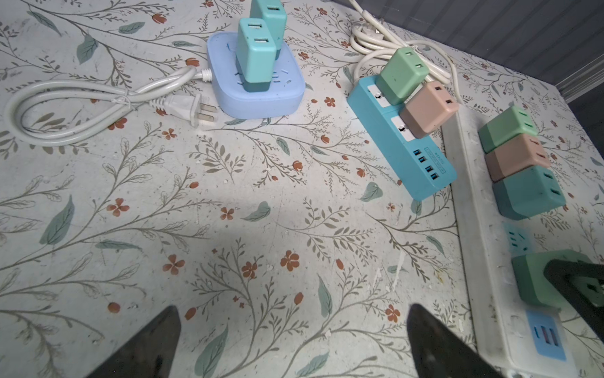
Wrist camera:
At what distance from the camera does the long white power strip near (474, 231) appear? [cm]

26 centimeters

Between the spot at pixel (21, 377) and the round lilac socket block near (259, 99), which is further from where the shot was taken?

The round lilac socket block near (259, 99)

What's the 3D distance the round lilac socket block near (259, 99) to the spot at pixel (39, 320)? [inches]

9 inches

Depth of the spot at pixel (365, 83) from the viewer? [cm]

29 centimeters

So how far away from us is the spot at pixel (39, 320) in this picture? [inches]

5 inches

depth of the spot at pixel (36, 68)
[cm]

20 centimeters

